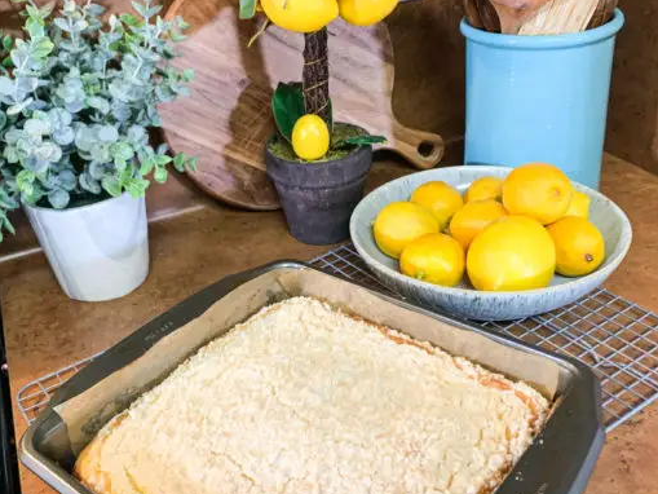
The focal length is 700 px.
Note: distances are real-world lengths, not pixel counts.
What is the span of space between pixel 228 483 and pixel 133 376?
14cm

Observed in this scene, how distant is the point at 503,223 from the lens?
27.4 inches

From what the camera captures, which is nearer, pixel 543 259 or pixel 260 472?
pixel 260 472

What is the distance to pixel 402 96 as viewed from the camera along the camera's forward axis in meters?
1.08

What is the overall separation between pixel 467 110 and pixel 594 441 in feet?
1.74

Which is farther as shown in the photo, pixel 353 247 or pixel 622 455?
pixel 353 247

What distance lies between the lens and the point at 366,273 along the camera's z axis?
32.2 inches

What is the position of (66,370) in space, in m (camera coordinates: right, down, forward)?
(-0.27, 0.13, 0.71)

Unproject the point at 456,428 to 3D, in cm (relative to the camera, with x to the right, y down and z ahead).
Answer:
(10, 14, 56)

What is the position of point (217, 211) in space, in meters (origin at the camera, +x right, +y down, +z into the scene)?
(-0.16, -0.05, 1.01)

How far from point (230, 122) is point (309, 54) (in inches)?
6.7

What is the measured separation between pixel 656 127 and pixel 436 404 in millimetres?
626

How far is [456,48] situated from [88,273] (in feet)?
2.12

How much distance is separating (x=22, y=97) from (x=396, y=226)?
0.39m

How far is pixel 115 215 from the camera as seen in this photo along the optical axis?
2.50 feet

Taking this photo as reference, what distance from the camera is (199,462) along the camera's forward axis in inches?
21.5

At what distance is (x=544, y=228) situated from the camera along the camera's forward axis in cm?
73

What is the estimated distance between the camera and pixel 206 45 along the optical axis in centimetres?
88

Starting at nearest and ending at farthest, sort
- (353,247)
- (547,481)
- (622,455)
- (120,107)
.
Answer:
1. (547,481)
2. (622,455)
3. (120,107)
4. (353,247)

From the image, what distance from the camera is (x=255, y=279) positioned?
2.29 ft

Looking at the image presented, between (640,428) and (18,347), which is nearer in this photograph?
(640,428)

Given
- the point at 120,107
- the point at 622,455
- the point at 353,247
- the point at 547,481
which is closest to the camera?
the point at 547,481

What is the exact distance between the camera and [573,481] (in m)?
0.47
